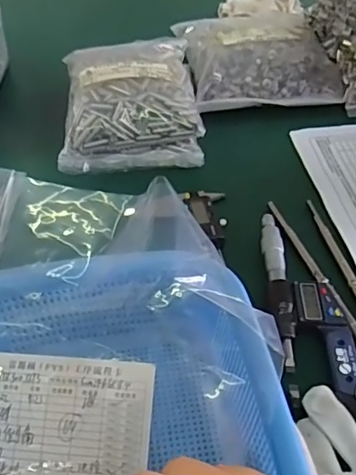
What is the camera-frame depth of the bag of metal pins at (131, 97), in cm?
55.8
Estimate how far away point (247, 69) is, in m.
0.614
